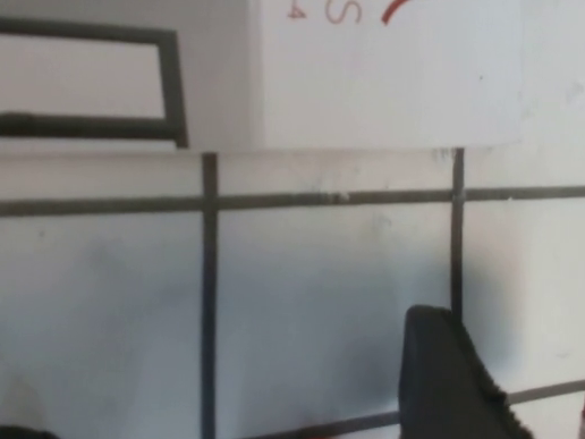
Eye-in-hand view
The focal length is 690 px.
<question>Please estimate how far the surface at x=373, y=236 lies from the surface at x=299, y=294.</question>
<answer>1.8 centimetres</answer>
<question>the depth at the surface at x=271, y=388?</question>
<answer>12.2 centimetres</answer>
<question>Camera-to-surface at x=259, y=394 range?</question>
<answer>12.2 centimetres</answer>
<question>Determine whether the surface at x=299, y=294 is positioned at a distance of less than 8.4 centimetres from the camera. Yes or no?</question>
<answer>No</answer>
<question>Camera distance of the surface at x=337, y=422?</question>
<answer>12.8 centimetres</answer>
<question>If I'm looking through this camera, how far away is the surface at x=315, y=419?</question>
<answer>12.6 centimetres</answer>
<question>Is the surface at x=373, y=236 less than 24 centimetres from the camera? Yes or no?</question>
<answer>Yes</answer>
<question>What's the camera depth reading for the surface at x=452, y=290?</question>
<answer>13.8 centimetres</answer>
